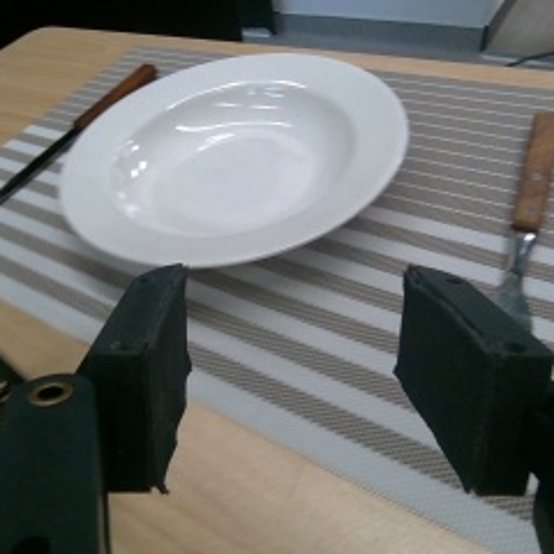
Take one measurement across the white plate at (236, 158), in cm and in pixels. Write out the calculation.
Physical size ≈ 20.7 cm
Opposite edges: (60, 208), (405, 113)
Size in pixels = √((405 − 60)² + (208 − 113)²) = 358 px
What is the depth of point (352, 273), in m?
0.26
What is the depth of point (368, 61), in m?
0.41
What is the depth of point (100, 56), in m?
0.52
